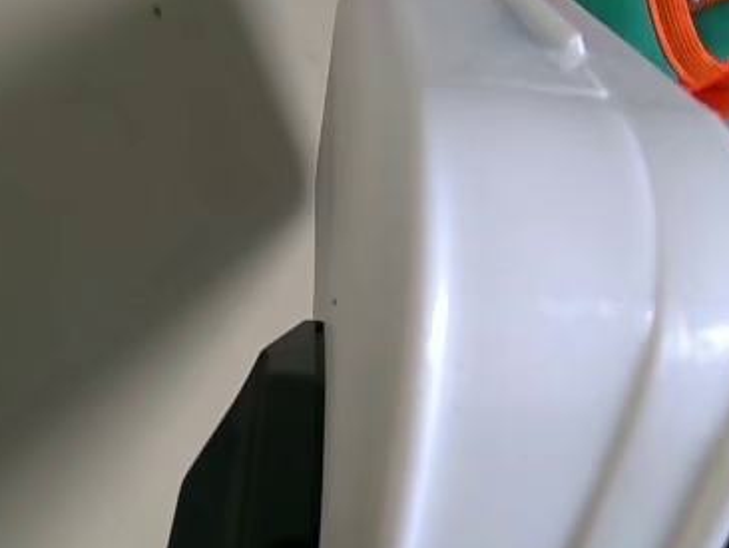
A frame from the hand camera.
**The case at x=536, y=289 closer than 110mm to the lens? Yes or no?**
Yes.

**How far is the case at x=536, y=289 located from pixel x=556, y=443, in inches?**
My estimate is 0.5in.

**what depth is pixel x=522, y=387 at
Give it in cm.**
The depth is 6.3cm.

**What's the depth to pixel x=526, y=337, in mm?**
62mm from the camera.

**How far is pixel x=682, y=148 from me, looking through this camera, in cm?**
Estimated at 6.9cm.

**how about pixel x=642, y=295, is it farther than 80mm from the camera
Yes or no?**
No.

